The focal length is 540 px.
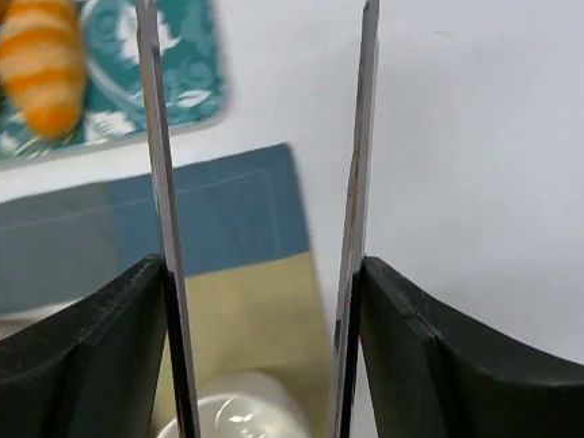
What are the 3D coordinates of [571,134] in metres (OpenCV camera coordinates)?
(0.203, -0.061, 0.395)

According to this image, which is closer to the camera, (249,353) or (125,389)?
(125,389)

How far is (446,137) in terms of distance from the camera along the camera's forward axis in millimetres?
394

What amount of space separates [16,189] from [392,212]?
275mm

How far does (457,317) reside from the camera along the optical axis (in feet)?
0.320

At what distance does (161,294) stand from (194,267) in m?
0.242

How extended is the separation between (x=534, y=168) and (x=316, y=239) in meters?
0.166

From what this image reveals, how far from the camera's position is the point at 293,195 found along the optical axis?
384 millimetres

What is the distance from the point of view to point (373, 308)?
4.88 inches

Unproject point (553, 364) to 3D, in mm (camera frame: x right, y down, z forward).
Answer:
(36, 20, 76)

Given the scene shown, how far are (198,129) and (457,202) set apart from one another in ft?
0.640

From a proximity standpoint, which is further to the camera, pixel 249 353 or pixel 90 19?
pixel 90 19

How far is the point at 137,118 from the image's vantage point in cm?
38.8

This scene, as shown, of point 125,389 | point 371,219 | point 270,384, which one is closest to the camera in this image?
point 125,389

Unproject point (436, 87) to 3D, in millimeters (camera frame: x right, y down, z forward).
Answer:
(108, -98, 399)

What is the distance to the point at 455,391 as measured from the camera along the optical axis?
0.072 m

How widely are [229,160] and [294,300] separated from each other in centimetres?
11.0

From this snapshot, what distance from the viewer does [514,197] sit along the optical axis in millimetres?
390

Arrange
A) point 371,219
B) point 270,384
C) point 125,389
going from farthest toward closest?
point 371,219, point 270,384, point 125,389

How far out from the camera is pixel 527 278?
382mm

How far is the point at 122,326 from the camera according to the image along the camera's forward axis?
0.333ft

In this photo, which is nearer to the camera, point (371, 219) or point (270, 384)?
point (270, 384)

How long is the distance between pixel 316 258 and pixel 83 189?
176mm
